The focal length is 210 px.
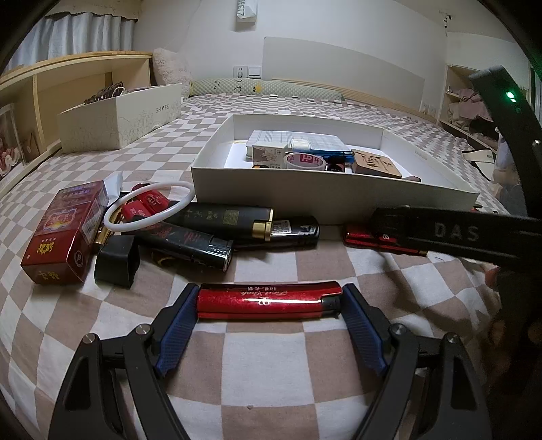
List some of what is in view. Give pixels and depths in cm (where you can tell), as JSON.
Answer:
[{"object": "shoe box", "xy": [118, 118], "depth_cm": 28.8}, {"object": "red cigarette pack", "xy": [64, 234]}, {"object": "red lighter", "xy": [268, 301], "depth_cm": 10.3}, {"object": "white shallow box", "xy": [325, 193], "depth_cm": 14.5}, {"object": "white ring", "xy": [149, 206]}, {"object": "black cap", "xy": [117, 261], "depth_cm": 9.7}]

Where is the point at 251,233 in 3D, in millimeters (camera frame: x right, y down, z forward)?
(-11, 1, 133)

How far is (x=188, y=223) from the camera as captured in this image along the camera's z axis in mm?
134

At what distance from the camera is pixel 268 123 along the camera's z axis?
34.5 centimetres

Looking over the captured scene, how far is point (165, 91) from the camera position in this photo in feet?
1.358

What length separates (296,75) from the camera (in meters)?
1.006

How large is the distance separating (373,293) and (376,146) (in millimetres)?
378

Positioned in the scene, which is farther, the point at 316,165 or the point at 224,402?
the point at 316,165

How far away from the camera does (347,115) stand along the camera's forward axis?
2.262 ft

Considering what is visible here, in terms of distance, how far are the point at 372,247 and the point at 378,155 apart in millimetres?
189

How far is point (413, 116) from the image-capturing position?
3.322 ft

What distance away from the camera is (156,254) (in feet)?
0.406

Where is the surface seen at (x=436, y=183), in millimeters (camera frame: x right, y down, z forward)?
(252, -72, 232)

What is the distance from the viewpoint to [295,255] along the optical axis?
0.141 m

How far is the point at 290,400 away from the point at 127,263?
110 mm

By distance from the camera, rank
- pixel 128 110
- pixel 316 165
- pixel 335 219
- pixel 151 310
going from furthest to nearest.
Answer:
1. pixel 128 110
2. pixel 316 165
3. pixel 335 219
4. pixel 151 310

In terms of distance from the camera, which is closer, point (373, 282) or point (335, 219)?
point (373, 282)

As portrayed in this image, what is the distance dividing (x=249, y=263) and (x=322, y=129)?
12.98 inches
